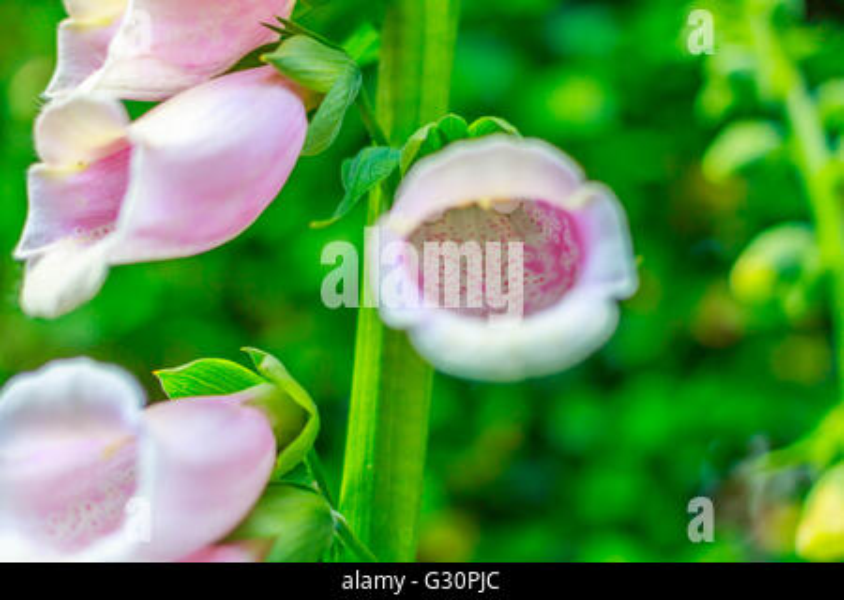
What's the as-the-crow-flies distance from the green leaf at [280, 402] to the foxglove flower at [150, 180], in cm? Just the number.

3.8

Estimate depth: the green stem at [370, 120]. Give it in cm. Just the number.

25.5

